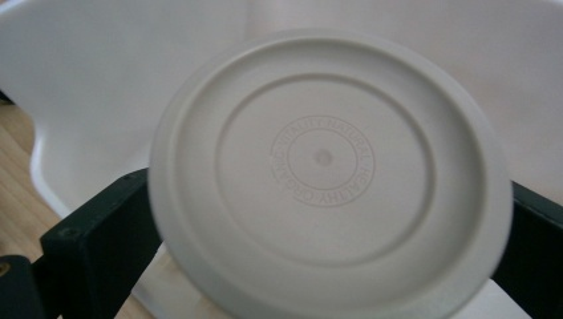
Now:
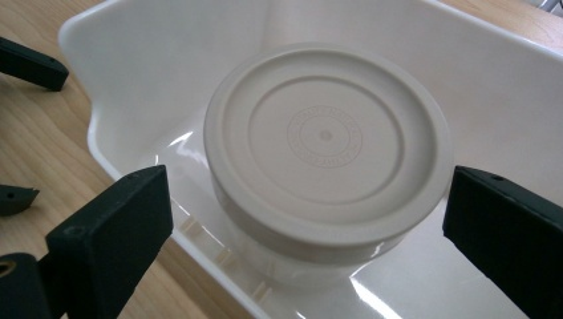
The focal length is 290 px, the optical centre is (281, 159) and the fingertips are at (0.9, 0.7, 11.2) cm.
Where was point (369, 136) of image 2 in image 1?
[385, 156]
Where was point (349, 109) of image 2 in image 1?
[355, 118]
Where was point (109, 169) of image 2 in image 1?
[58, 208]
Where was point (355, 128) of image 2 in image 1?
[364, 145]
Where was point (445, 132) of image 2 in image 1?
[494, 147]
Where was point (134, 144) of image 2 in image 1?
[88, 173]
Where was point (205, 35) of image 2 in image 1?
[172, 27]
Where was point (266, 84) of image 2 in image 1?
[242, 88]
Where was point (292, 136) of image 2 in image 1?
[277, 161]
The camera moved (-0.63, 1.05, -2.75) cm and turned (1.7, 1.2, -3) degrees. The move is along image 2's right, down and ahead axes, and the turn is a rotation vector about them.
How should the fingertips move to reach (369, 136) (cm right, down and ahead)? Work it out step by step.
Same point in image 1: (385, 156)
Lens distortion: small
Corrected for the turn = (385, 156) rotated by (-1.7, -1.2, 3) degrees = (378, 170)
Disparity in y = 170 - 136 = 34 px
Pixels from centre = 170 - 159 = 11 px
Depth = (focal length * move down - pixels from centre * move ahead) / disparity = (290 * 1.05 - 11 * (-2.75)) / 34 = (304.5 - (-30.25)) / 34 = 334.75 / 34 = 9.8 cm
Right of the camera = (x - centre x) * depth / focal length = (369 - 281) * 9.8 / 290 = 3.0 cm
Down from the camera = (y - centre y) * depth / focal length = (136 - 159) * 9.8 / 290 = -0.8 cm
From the fingertips = (right, down, depth) - fingertips = (3.0, -0.8, 9.8) - (0.9, 0.7, 11.2) = (2.1, -1.5, -1.4) cm
Between the fingers? no
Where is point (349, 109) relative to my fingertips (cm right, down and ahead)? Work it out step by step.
Same point in image 1: (355, 118)
Lens distortion: small
Corrected for the turn = (355, 118) rotated by (-1.7, -1.2, 3) degrees = (350, 131)
Disparity in y = 131 - 109 = 22 px
Pixels from centre = 131 - 159 = -28 px
Depth = (focal length * move down - pixels from centre * move ahead) / disparity = (290 * 1.05 - (-28) * (-2.75)) / 22 = (304.5 - 77) / 22 = 227.5 / 22 = 10.3 cm
Right of the camera = (x - centre x) * depth / focal length = (349 - 281) * 10.3 / 290 = 2.4 cm
Down from the camera = (y - centre y) * depth / focal length = (109 - 159) * 10.3 / 290 = -1.8 cm
From the fingertips = (right, down, depth) - fingertips = (2.4, -1.8, 10.3) - (0.9, 0.7, 11.2) = (1.5, -2.5, -0.9) cm
Between the fingers? no
